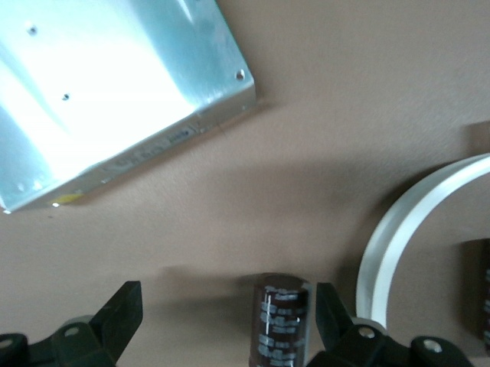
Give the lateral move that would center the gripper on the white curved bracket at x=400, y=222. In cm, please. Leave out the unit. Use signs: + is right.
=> 8.5
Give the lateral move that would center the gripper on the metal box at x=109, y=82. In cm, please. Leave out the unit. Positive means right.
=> -5.1
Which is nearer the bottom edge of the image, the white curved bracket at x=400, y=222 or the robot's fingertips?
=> the robot's fingertips
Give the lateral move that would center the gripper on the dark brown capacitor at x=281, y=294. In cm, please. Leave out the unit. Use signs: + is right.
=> 2.6
